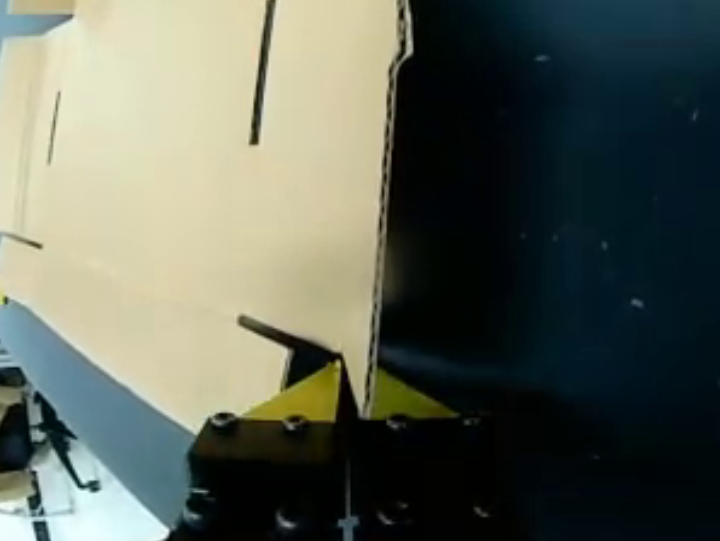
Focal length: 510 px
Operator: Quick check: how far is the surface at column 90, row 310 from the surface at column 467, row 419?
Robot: Roughly 18.0 cm
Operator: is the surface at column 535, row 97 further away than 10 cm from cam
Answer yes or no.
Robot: No
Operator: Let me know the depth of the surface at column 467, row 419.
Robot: Roughly 8.4 cm
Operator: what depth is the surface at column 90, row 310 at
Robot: Roughly 20.2 cm
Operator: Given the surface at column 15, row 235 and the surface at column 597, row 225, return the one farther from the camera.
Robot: The surface at column 15, row 235
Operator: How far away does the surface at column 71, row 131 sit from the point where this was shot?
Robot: Roughly 22.7 cm
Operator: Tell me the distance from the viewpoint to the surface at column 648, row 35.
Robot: Roughly 7.0 cm
